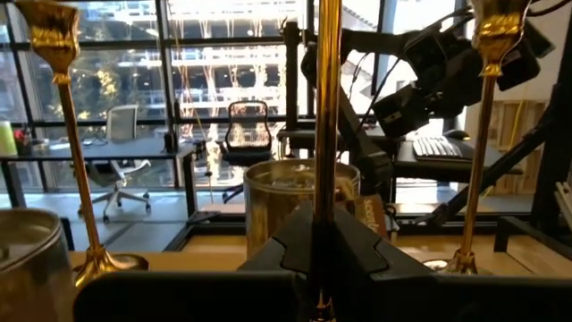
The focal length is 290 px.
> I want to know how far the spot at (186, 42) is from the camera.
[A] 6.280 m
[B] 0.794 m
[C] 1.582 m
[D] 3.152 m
D
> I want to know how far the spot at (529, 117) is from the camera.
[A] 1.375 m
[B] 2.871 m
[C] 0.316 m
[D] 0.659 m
B
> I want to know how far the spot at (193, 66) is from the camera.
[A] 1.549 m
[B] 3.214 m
B
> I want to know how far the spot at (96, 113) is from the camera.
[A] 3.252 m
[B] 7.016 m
A
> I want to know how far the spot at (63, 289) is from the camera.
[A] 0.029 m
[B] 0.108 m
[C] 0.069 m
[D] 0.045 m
B
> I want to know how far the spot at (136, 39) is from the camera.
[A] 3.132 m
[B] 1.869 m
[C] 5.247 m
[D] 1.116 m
A
